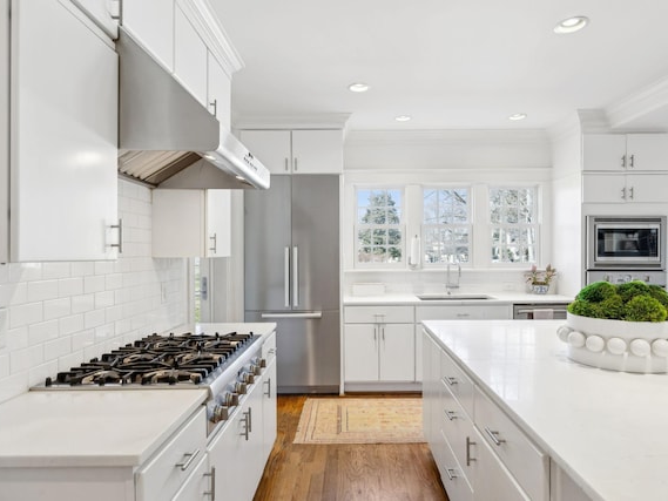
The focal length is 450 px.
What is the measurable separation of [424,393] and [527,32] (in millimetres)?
2242

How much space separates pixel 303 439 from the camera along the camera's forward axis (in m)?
3.20

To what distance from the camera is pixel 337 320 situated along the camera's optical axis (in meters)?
4.14

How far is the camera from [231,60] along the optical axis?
2.84 m

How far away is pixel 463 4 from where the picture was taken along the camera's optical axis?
2292mm

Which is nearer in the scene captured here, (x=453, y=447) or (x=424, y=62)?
(x=453, y=447)

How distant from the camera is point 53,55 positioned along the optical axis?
1226mm

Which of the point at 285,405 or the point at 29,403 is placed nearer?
the point at 29,403

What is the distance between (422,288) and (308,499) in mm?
2780

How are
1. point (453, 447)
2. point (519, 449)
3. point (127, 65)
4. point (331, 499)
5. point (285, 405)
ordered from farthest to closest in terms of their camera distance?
point (285, 405), point (331, 499), point (453, 447), point (127, 65), point (519, 449)

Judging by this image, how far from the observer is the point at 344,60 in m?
2.99

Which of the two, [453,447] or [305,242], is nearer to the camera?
[453,447]

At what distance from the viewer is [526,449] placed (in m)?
1.18

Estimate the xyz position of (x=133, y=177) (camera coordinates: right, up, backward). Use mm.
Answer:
(-1014, 369, -2331)

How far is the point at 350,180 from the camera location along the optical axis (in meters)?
4.81

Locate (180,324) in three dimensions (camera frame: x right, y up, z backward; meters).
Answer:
(-1.01, -0.49, -3.02)

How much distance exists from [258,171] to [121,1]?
89 cm

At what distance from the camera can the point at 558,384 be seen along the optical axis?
1486 millimetres

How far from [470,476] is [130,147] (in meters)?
1.75

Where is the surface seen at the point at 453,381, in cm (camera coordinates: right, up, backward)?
(54, -59, -203)

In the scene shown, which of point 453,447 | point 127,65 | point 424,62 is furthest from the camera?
point 424,62

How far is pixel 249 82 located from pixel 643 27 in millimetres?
2536

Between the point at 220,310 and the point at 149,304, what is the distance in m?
1.68
